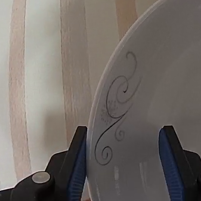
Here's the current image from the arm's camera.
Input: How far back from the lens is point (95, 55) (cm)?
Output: approximately 14.9 centimetres
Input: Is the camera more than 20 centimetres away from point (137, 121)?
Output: no
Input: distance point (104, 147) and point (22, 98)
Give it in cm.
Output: approximately 7.5 centimetres
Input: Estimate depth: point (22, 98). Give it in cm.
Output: approximately 15.3 centimetres
